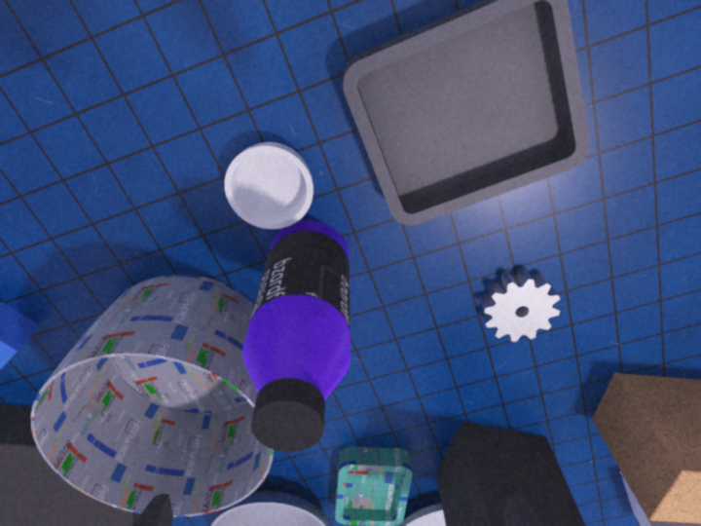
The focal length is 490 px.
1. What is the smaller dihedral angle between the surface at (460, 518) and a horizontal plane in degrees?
90
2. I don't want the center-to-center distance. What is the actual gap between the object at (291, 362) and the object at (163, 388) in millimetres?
23
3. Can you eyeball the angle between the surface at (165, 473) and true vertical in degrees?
2
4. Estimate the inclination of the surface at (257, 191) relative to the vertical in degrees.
90
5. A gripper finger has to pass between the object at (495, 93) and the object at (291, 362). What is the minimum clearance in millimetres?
39
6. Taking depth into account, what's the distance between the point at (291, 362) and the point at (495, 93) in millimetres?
181
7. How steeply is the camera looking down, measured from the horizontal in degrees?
60
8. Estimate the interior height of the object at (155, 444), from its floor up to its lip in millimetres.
84
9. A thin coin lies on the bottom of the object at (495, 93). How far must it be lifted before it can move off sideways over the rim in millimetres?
17
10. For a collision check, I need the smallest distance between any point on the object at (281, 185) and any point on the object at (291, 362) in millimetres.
5
